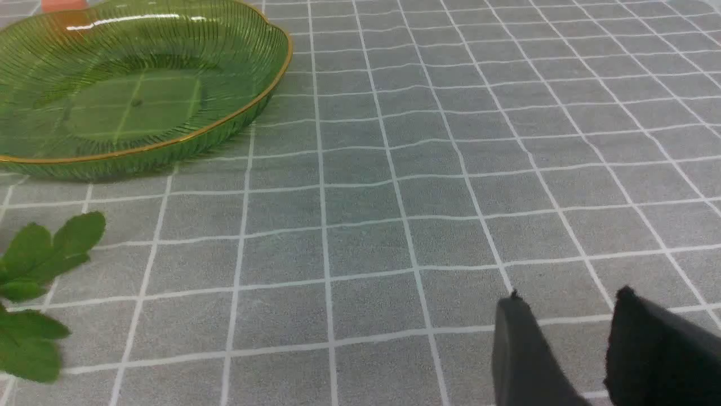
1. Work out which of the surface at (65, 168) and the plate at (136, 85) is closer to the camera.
The surface at (65, 168) sits closer.
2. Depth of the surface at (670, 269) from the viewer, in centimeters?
Somewhere near 27.1 cm.
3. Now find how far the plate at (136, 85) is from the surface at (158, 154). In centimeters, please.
12.9 cm or so.
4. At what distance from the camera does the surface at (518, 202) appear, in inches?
Depth: 12.3 in.
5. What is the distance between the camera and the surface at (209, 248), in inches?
About 11.4 in.
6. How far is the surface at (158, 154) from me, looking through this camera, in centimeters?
32.9 cm, roughly.
